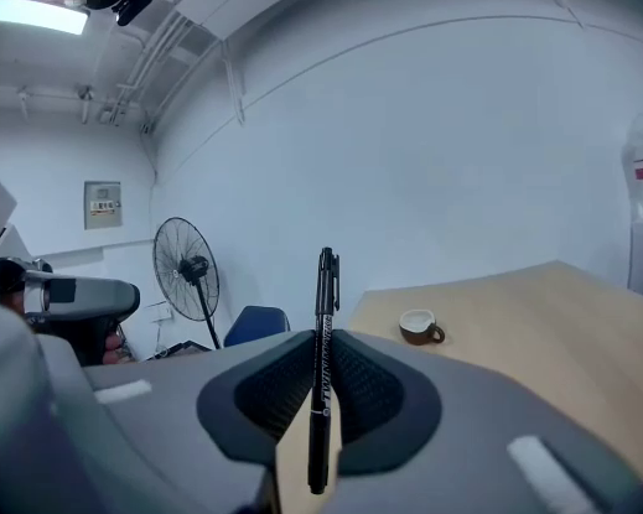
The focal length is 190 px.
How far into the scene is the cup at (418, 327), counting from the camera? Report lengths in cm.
45.4
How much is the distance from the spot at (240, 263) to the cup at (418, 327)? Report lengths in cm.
125.8
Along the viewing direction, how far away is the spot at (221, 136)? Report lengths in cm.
126.6
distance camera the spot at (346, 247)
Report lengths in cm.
98.3
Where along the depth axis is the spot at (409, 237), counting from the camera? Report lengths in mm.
836
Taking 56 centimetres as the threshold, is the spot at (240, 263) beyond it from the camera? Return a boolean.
True
